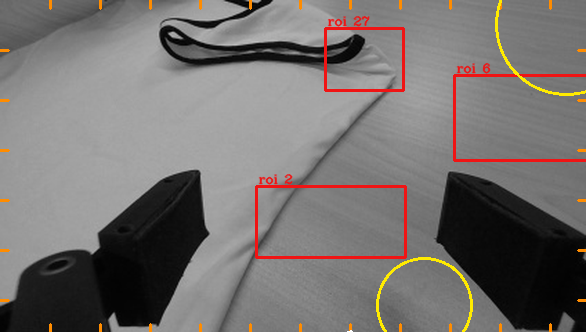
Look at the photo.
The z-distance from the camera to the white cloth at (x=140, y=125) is 21.4 centimetres.
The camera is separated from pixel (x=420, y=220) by 15.3 centimetres.
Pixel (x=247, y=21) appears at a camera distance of 28.5 centimetres.
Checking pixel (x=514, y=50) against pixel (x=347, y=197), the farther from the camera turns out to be pixel (x=514, y=50).
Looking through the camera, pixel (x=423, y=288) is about 13.2 centimetres away.
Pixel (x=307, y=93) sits 22.5 centimetres from the camera.
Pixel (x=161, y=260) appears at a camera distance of 7.0 centimetres.
